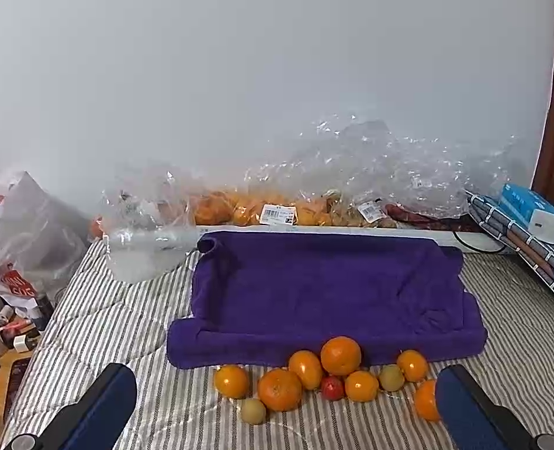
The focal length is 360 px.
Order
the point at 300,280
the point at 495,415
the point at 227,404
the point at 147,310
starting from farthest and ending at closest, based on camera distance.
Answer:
the point at 300,280 → the point at 147,310 → the point at 227,404 → the point at 495,415

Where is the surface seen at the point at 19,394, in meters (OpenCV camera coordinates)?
(-0.296, 0.182, 0.295)

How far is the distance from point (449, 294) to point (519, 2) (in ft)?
2.138

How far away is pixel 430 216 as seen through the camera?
57.6 centimetres

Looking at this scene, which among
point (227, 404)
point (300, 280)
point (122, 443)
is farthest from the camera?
point (300, 280)

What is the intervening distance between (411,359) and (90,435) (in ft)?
1.103

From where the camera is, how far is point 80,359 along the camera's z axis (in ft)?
1.166

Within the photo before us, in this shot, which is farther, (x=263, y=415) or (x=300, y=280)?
(x=300, y=280)

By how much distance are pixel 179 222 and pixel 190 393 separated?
10.01 inches

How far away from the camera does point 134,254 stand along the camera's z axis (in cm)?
43.4

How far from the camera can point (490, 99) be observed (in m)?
0.630

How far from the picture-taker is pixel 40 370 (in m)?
0.330

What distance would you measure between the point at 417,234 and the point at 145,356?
445 millimetres

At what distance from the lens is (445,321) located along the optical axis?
1.328 feet

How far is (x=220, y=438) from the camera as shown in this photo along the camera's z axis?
28.2cm

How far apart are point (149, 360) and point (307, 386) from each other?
0.176 m

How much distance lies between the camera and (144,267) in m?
0.436

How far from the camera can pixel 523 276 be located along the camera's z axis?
50.8cm

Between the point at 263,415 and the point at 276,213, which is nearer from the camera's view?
the point at 263,415

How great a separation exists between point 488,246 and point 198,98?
1.864ft

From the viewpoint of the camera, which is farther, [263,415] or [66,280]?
[66,280]

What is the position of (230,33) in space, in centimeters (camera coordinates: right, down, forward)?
(-8.1, -33.5, 55.7)

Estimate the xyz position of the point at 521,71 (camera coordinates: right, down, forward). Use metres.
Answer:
(0.525, -0.354, 0.599)
